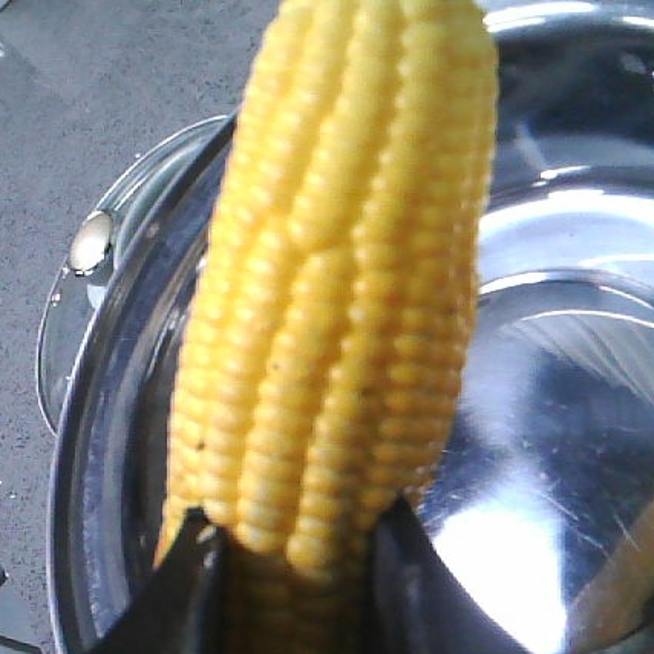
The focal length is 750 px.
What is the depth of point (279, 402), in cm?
9.6
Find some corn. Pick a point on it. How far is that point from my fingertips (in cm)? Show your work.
Where the fingertips would meet: at (281, 555), depth: about 11.7 cm
Corn: at (334, 314), depth: about 9.5 cm
Forward = object depth - fingertip depth = 9.5 - 11.7 = -2.2 cm
Right of the fingertips: about 0.7 cm
Down from the fingertips: about -3.6 cm
Distance = sqrt(forward^2 + right^2 + down^2) = sqrt((-2.2)^2 + 0.7^2 + (-3.6)^2) = 4.3 cm
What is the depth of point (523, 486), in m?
0.252
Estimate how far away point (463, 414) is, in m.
0.246
